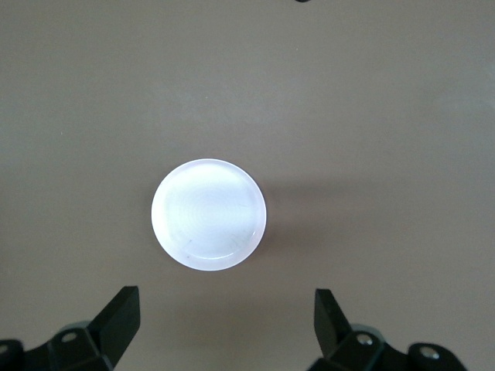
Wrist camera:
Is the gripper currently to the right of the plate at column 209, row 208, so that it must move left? yes
